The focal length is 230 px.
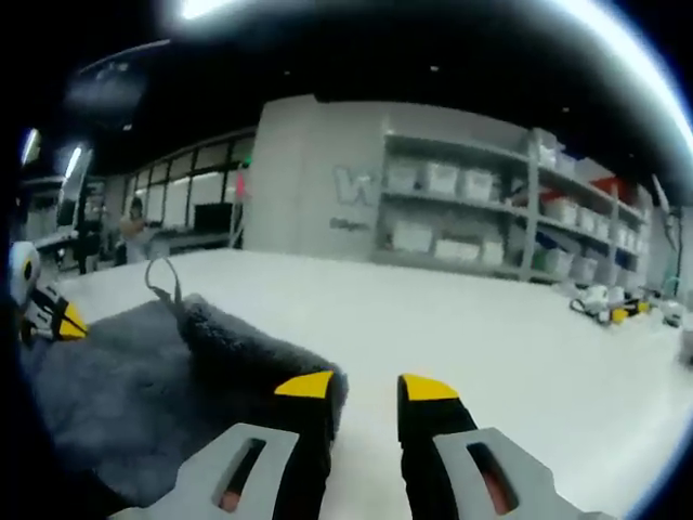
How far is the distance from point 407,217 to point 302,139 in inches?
61.64

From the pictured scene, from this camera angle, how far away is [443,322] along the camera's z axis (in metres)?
0.372

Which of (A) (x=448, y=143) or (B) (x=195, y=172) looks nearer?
(A) (x=448, y=143)

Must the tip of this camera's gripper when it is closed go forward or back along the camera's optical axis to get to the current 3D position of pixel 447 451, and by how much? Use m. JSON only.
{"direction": "back", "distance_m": 0.078}

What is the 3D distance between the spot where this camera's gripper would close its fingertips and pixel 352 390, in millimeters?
88

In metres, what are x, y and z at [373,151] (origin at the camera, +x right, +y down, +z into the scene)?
(0.136, -1.390, 2.441)

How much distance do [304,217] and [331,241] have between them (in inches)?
17.26

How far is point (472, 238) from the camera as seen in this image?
2395mm

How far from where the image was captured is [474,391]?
0.616ft

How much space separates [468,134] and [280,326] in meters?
2.944

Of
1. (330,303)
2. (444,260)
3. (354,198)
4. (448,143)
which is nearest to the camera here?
(330,303)

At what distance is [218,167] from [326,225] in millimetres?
2548

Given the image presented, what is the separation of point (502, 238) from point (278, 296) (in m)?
2.651

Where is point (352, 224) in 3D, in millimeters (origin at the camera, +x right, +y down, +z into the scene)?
(-101, -516, 2603)

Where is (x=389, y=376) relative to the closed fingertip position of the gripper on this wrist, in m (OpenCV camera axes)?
(0.017, 0.054, 0.091)

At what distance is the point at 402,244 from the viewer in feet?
7.200

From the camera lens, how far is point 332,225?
262.9cm

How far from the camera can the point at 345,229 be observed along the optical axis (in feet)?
8.591

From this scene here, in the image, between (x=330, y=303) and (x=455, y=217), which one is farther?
(x=455, y=217)

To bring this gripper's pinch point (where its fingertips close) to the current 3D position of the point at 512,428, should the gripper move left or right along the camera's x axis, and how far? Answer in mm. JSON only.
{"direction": "right", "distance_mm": 118}

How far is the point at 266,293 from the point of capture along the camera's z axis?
1.435 feet

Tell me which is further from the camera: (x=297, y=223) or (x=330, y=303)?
(x=297, y=223)

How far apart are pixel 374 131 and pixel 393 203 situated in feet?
3.083

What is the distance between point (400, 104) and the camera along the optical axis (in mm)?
2293

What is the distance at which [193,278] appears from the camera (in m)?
0.463

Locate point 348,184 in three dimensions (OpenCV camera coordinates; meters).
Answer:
(-0.153, -0.984, 2.535)

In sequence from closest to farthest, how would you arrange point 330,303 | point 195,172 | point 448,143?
point 330,303 < point 448,143 < point 195,172
